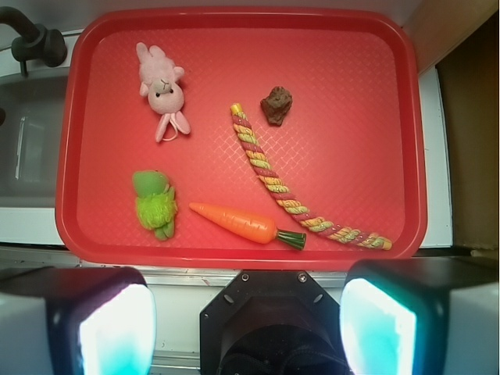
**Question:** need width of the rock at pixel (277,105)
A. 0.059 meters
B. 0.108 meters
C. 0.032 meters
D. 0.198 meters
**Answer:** C

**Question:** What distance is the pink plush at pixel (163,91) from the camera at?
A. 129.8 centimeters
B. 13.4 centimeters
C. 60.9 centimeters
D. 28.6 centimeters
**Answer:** D

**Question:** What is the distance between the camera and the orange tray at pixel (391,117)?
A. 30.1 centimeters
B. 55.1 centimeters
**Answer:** A

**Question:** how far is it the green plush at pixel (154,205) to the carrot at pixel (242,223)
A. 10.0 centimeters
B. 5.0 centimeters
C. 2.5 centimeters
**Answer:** A

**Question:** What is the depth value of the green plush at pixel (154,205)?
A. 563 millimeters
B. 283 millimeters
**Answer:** B

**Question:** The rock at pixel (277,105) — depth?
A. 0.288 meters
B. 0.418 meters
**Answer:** A

